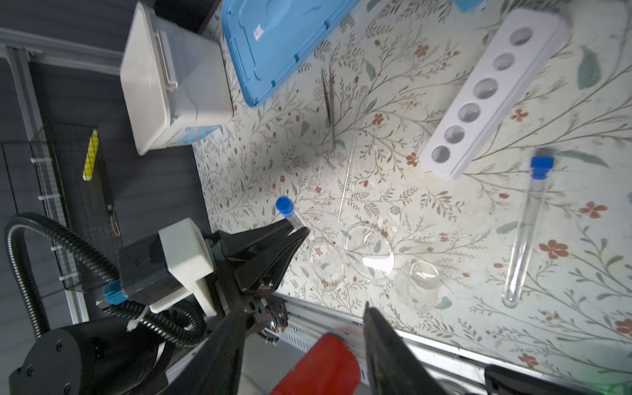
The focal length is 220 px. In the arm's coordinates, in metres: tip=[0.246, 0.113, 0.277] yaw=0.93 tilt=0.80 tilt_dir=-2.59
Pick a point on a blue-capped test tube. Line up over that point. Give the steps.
Blue-capped test tube: pixel (284, 203)
Spot straight below the gripper: (444, 202)
Gap right in the picture ≈ -0.073 m
Gap up in the picture ≈ 0.026 m
Picture right, in the arm's axes = (cos(yaw), sin(yaw)) = (cos(0.93), sin(0.93)) = (0.598, 0.802)
Picture up, in the arm's axes = (-sin(yaw), cos(yaw)) = (-0.802, 0.598)
Move = gap right * picture right + gap up * picture up = -0.073 * (0.598, 0.802) + 0.026 * (-0.802, 0.598) = (-0.065, -0.043) m
Goal = tip + move = (0.246, 0.113) + (-0.065, -0.043) = (0.181, 0.070) m
Length of the move = sqrt((-0.065)^2 + (-0.043)^2) = 0.078 m
Lined up before the move (within 0.02 m)? 0.078 >= 0.02, so no
